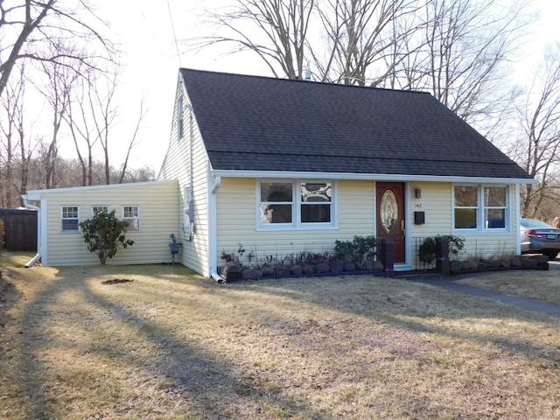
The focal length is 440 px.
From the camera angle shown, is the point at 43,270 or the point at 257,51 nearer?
the point at 43,270

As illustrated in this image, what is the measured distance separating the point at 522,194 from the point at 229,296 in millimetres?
27032

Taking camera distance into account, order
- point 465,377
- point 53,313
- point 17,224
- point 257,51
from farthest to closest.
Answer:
point 257,51
point 17,224
point 53,313
point 465,377

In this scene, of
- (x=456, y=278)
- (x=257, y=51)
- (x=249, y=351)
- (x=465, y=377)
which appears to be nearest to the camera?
(x=465, y=377)

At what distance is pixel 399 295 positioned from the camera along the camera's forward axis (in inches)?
310

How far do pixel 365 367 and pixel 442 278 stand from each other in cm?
697

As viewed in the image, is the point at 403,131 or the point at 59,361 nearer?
the point at 59,361

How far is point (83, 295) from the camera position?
8.09 metres

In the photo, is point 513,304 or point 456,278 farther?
point 456,278

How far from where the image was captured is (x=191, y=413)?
3430mm

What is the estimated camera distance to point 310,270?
10.1 m

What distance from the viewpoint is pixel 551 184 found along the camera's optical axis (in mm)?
29969

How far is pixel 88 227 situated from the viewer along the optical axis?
12.5 metres

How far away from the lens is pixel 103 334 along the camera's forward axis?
18.1 ft

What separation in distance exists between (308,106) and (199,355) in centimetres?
1001

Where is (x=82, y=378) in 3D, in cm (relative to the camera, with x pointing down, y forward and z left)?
(155, 408, 181)

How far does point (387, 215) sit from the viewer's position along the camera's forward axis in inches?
467

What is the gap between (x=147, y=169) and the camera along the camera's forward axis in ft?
142

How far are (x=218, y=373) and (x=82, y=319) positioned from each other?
117 inches

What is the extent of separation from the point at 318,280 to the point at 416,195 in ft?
13.4

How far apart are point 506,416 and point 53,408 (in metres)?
3.52

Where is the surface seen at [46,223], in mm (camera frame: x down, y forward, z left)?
(393, 12852, 6753)

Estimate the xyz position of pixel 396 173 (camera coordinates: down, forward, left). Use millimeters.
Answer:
(-912, 11141, -2933)
